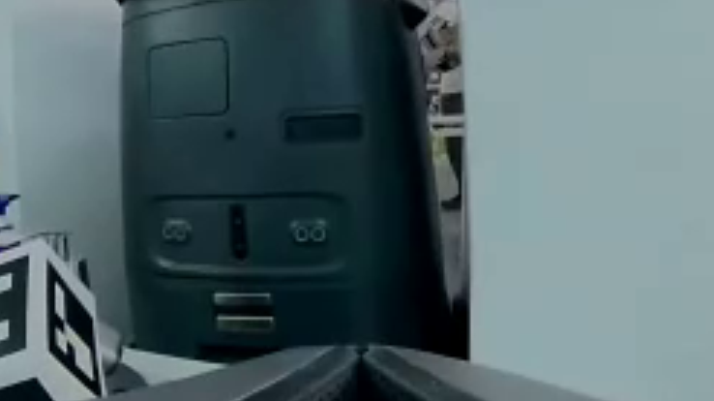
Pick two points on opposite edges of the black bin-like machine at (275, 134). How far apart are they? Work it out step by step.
Actual span ≈ 52.7 cm
Edge pixels: (124, 146), (425, 124)
Apparent span = √((425 - 124)² + (146 - 124)²) = 302 px
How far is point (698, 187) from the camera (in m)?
0.268
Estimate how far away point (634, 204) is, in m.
0.277
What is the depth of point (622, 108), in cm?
27.6
